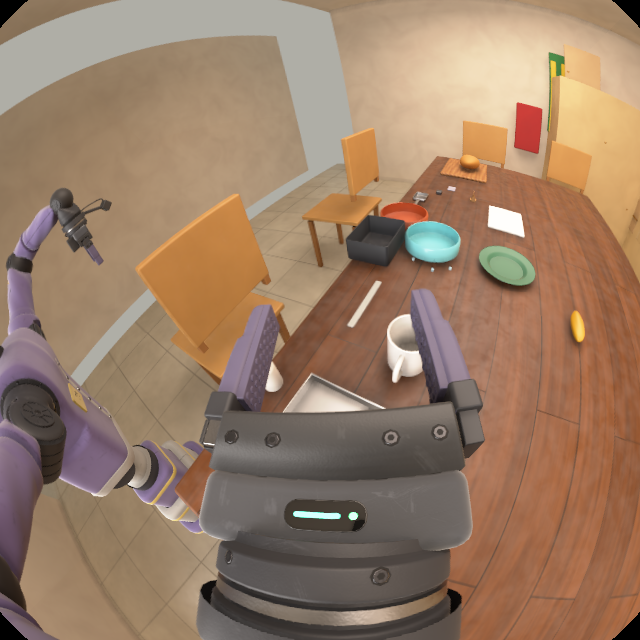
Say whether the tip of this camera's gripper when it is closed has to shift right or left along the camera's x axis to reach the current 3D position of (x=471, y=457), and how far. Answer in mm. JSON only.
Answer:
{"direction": "right", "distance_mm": 267}

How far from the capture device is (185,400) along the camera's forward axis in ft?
4.832

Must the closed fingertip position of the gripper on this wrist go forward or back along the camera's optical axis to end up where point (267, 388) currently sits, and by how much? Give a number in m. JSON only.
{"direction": "forward", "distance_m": 0.412}

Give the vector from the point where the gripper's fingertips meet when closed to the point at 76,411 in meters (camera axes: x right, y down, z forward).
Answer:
(-0.413, 0.157, 0.149)

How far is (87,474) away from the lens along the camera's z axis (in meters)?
0.280

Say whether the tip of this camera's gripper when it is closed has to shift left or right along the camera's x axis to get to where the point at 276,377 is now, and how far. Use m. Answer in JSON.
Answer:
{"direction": "left", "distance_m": 0.101}

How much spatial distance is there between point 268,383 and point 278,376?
0.089 feet

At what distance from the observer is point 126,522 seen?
0.920 meters

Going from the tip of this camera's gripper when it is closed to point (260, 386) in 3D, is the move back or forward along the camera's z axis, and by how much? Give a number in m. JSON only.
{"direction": "back", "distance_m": 0.024}

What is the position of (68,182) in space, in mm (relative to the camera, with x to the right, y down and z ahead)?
(-2305, -1260, 1346)

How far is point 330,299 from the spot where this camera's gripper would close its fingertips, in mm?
586

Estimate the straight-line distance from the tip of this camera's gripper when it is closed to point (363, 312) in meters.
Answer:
0.540

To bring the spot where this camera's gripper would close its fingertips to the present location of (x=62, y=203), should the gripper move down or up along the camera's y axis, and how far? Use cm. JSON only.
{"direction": "up", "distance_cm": 25.0}

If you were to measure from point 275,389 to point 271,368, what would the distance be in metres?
0.065

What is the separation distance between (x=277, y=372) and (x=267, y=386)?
0.038 m

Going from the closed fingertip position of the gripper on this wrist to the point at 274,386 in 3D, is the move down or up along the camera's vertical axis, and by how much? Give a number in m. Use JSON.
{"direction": "down", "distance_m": 0.147}

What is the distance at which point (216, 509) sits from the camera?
5.1 centimetres

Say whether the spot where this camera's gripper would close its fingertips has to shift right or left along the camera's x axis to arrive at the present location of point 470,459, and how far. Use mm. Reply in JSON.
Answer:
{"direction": "right", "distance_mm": 264}

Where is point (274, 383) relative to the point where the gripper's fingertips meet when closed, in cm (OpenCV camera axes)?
(-10.6, 13.9, 40.2)

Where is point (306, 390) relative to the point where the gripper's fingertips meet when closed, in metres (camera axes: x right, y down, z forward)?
(-0.039, 0.152, 0.400)
